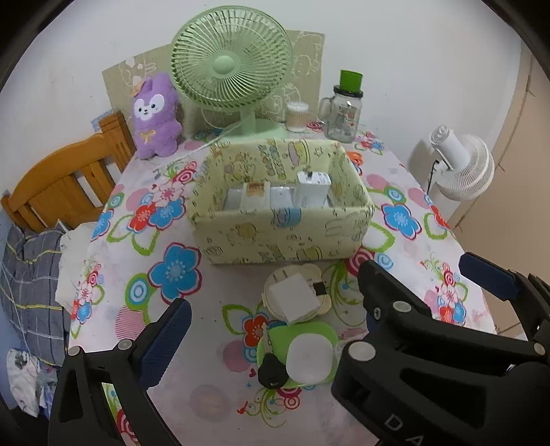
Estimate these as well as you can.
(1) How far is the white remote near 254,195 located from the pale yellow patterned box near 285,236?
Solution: Straight line: 0.119m.
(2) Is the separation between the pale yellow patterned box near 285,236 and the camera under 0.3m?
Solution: Yes.
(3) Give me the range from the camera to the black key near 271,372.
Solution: Estimated at 0.186m.
